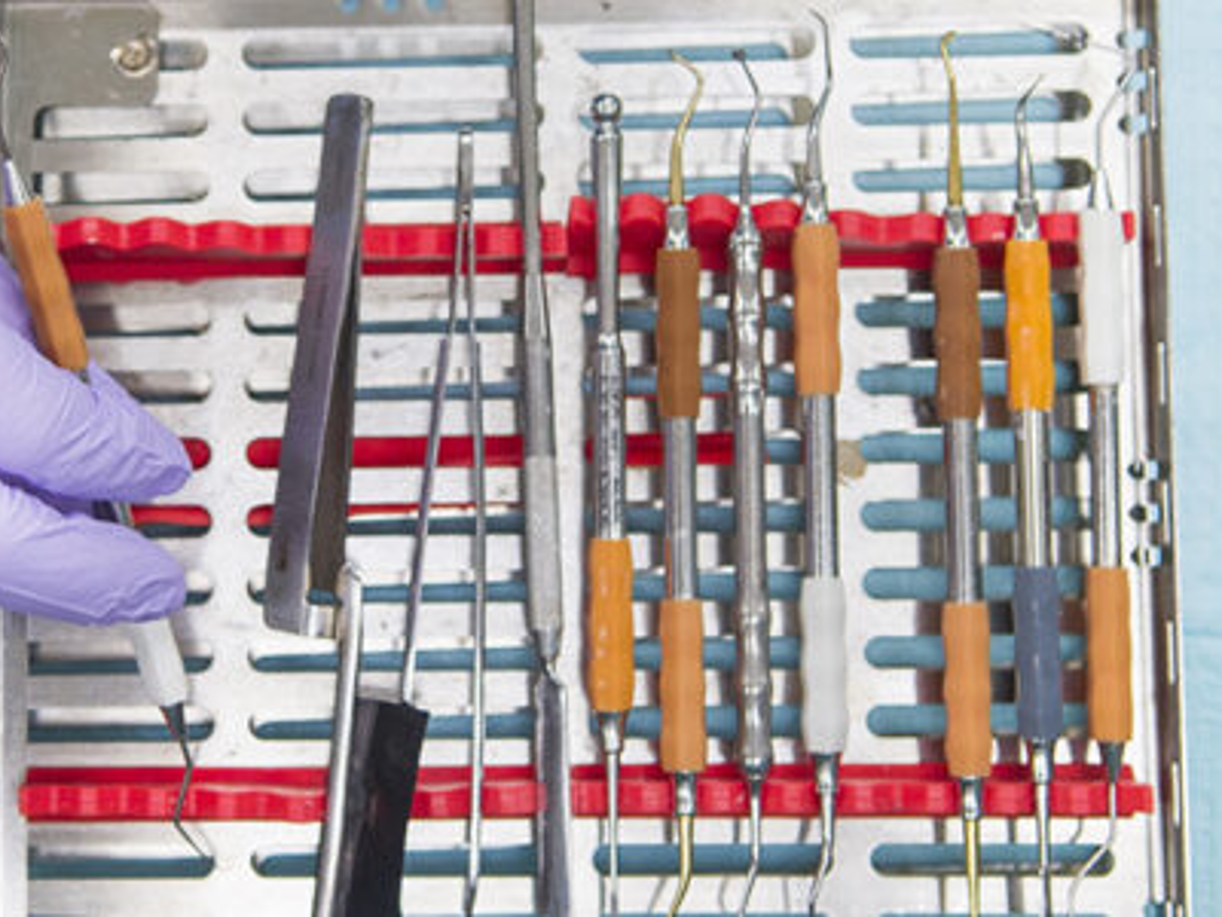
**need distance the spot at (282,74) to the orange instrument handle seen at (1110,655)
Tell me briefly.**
Close to 8 inches.

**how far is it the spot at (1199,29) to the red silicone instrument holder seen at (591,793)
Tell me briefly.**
About 8 inches, straight-line.

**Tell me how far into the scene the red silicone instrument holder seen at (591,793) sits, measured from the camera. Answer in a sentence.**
I'd estimate 17 inches.

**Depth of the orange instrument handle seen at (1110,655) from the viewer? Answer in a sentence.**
That's 17 inches.

